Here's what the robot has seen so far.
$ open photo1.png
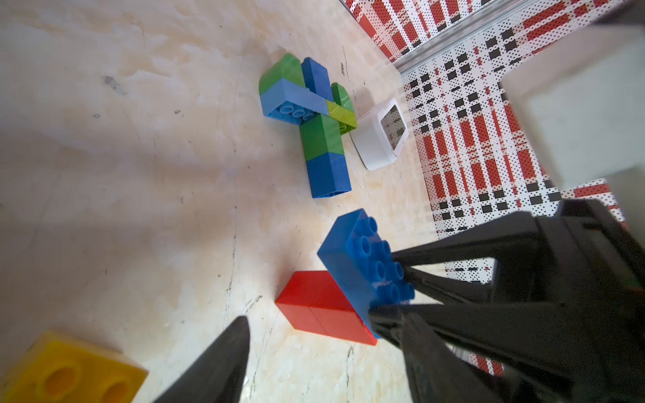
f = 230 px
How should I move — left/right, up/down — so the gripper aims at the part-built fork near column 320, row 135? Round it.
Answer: left: 0 cm / up: 4 cm
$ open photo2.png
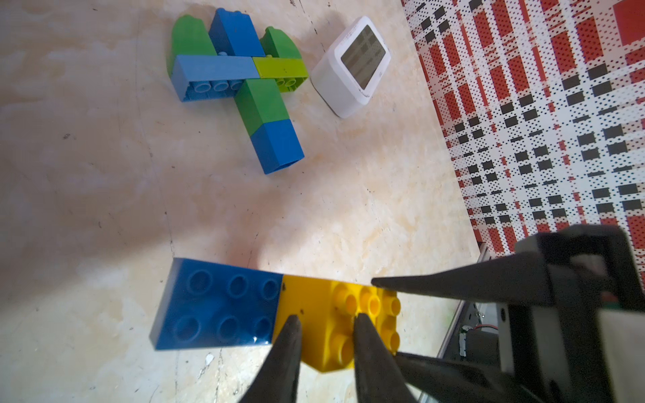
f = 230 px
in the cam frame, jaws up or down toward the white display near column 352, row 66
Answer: up
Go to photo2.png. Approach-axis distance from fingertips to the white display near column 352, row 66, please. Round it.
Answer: roughly 26 cm
